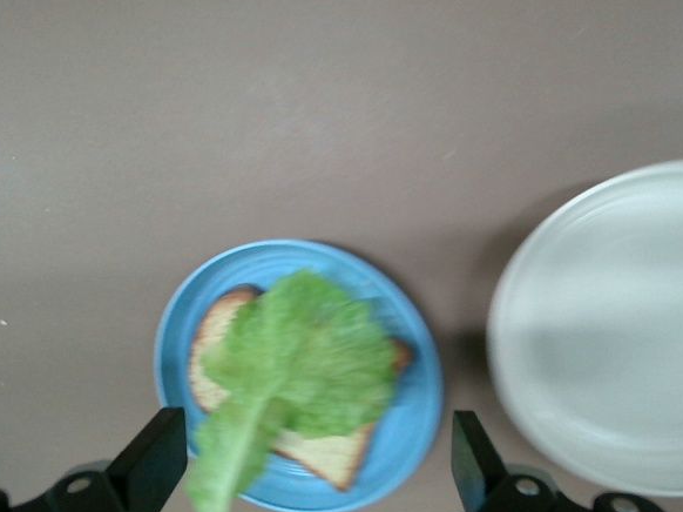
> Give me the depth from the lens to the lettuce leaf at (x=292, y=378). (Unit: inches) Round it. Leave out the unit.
11
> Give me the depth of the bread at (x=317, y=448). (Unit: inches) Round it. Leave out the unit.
12
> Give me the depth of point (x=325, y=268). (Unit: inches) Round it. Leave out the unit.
11
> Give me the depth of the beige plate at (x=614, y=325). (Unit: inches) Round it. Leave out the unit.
11
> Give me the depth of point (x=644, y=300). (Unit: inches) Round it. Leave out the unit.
10
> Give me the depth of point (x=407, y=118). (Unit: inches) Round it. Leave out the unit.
11
